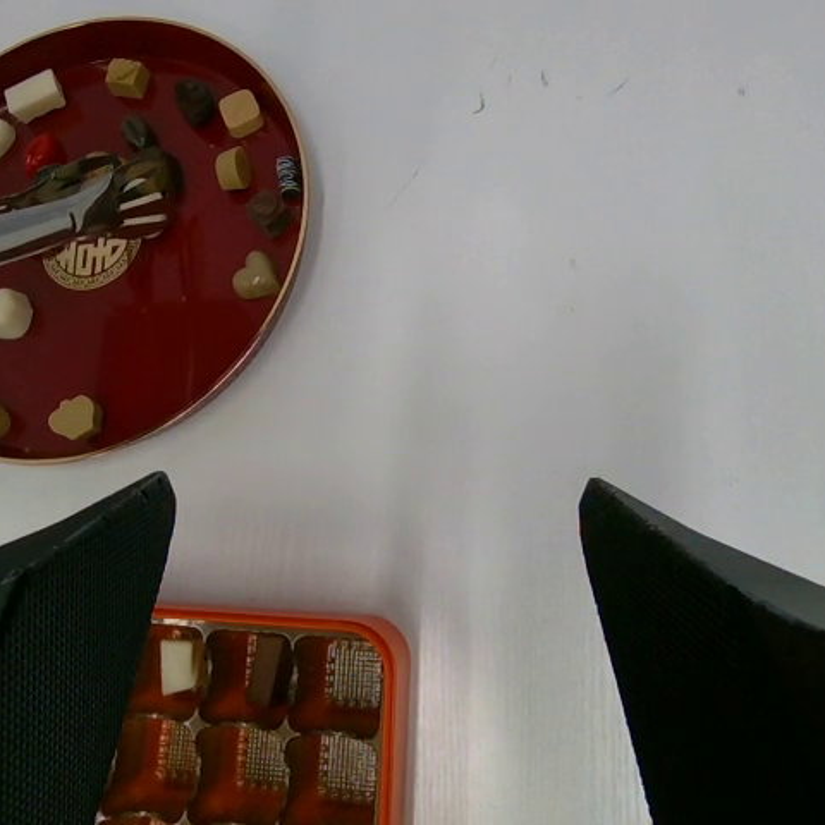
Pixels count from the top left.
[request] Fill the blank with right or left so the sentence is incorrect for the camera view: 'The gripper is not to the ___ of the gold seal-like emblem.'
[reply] Right.
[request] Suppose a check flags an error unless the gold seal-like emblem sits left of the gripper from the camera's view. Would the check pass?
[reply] Yes.
